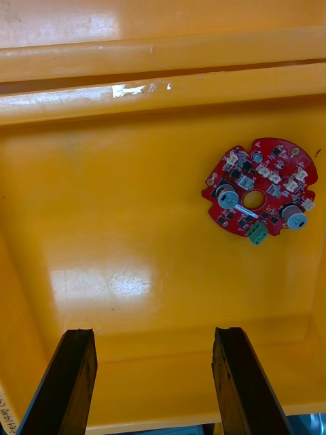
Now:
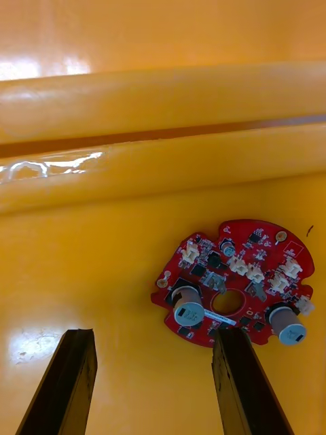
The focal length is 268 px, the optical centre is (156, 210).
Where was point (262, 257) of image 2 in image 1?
[280, 167]
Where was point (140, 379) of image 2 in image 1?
[188, 254]
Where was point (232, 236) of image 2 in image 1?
[261, 149]
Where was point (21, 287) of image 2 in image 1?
[117, 180]
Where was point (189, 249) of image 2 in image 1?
[232, 155]
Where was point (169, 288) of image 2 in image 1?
[214, 186]
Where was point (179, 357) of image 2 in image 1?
[216, 240]
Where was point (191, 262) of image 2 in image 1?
[232, 165]
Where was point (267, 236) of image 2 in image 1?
[285, 151]
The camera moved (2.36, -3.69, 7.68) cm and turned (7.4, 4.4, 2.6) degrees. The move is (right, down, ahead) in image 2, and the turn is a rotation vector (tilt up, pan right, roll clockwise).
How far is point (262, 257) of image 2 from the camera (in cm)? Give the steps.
In image 1: (280, 167)
Lens distortion: small
Without the rotation = (280, 167) rotated by (-7.4, -4.4, -2.6) degrees = (253, 198)
Parallax in y = 198 - 257 = -59 px
Pixels from centre = 198 - 210 = -12 px
Depth = (focal length * move down - pixels from centre * move ahead) / parallax = (268 * (-3.69) - (-12) * 7.68) / (-59) = (-988.92 - (-92.16)) / (-59) = -896.76 / (-59) = 15.2 cm
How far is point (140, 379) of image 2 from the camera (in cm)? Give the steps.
In image 1: (188, 254)
Lens distortion: small
Without the rotation = (188, 254) rotated by (-7.4, -4.4, -2.6) degrees = (171, 289)
Parallax in y = 289 - 379 = -90 px
Pixels from centre = 289 - 210 = 79 px
Depth = (focal length * move down - pixels from centre * move ahead) / parallax = (268 * (-3.69) - 79 * 7.68) / (-90) = (-988.92 - 606.72) / (-90) = -1595.64 / (-90) = 17.7 cm
